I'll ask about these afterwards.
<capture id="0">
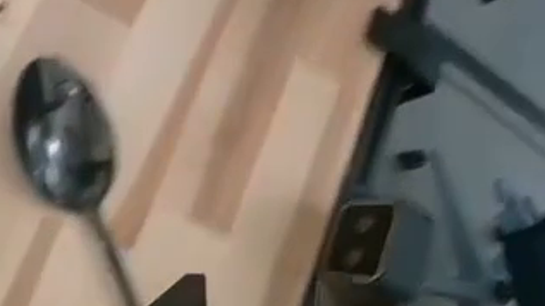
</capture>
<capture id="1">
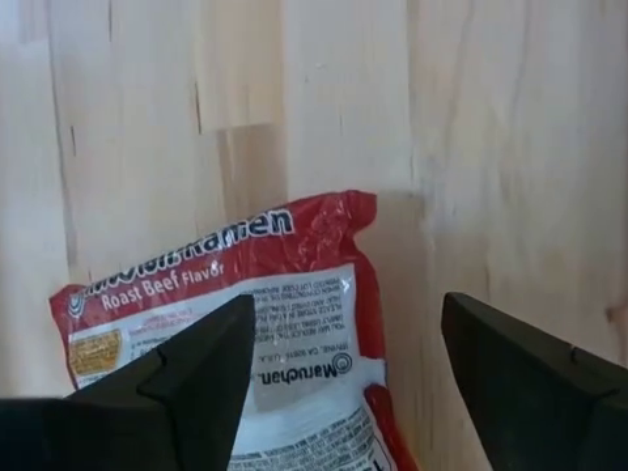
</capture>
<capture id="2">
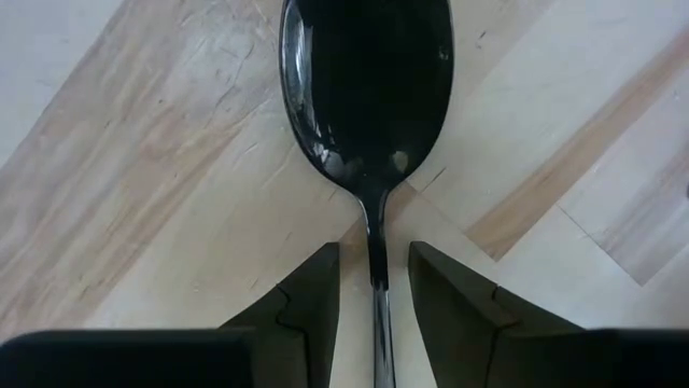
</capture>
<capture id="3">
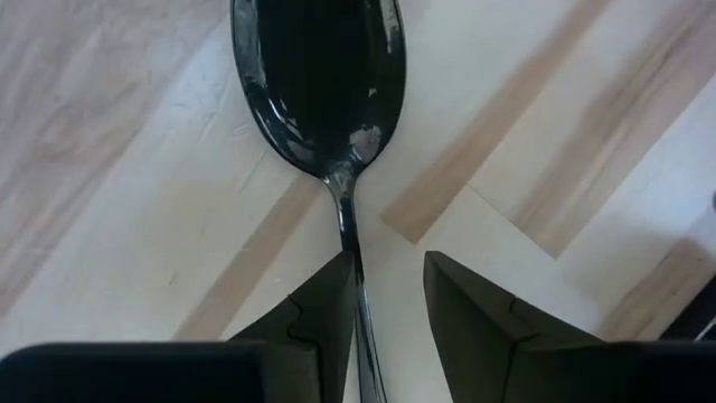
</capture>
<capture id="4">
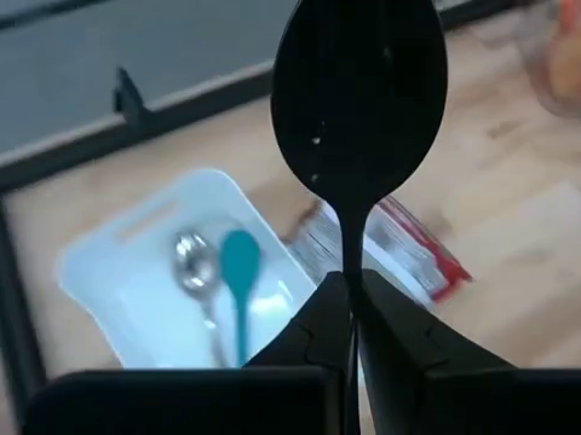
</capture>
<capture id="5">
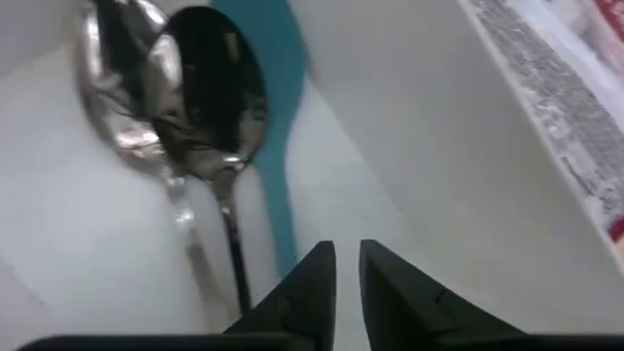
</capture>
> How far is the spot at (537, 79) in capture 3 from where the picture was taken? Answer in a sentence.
The image puts the spot at (537, 79) in capture 3 at a depth of 111 millimetres.
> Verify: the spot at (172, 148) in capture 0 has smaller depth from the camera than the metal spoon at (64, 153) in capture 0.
No.
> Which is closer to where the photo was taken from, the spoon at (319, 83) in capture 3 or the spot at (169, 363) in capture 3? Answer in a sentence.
In the depth comparison of the spoon at (319, 83) in capture 3 and the spot at (169, 363) in capture 3, the closer one is the spot at (169, 363) in capture 3.
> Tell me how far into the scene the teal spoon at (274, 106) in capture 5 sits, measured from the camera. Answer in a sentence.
The camera sees the teal spoon at (274, 106) in capture 5 at a depth of 142 millimetres.
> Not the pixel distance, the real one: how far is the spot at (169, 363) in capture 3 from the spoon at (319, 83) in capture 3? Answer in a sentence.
The Euclidean distance from the spot at (169, 363) in capture 3 to the spoon at (319, 83) in capture 3 measures 81 millimetres.
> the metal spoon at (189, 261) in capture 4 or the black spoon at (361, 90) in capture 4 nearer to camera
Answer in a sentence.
In the comparison between the metal spoon at (189, 261) in capture 4 and the black spoon at (361, 90) in capture 4, the closer to the camera is the black spoon.
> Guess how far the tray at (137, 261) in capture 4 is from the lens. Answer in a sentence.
The depth at the tray at (137, 261) in capture 4 is 339 millimetres.
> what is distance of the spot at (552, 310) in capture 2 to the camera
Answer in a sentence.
The spot at (552, 310) in capture 2 has a depth from the camera of 111 millimetres.
